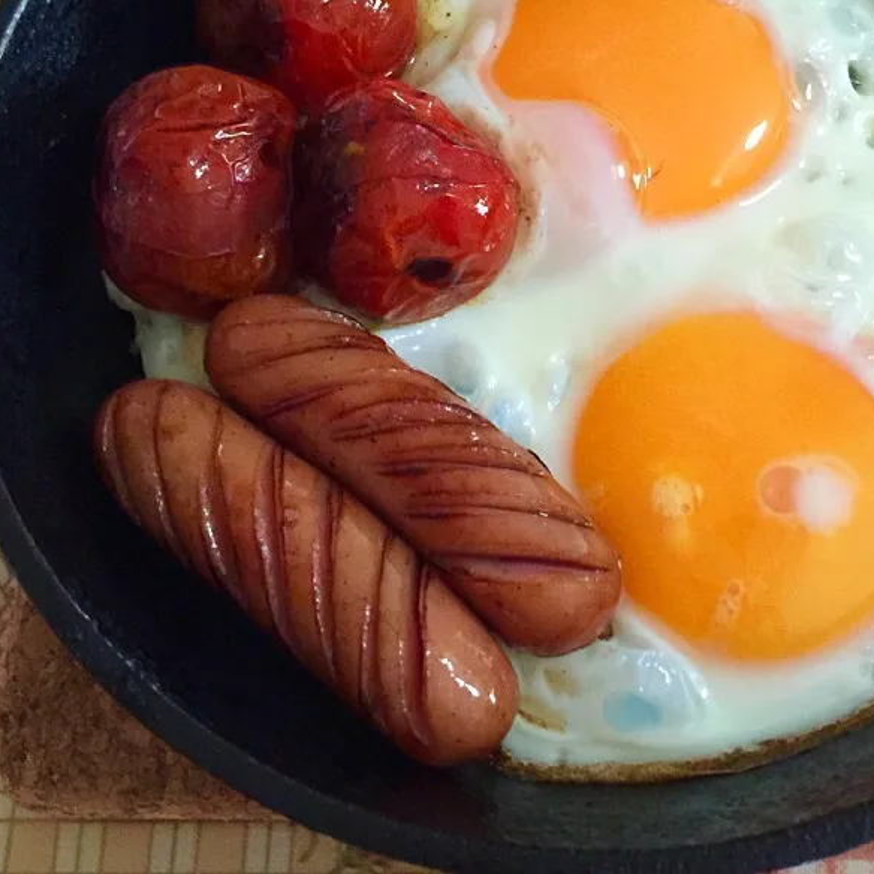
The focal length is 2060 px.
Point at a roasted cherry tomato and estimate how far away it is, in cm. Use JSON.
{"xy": [196, 189], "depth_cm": 26.6}
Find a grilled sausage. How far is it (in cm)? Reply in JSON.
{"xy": [307, 569], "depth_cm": 25.0}
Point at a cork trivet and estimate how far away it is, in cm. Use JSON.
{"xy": [157, 783], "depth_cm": 28.0}
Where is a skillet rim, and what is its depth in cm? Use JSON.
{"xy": [579, 858], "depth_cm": 23.9}
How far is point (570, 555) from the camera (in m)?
0.256
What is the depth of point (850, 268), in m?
0.285
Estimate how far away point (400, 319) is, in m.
0.277
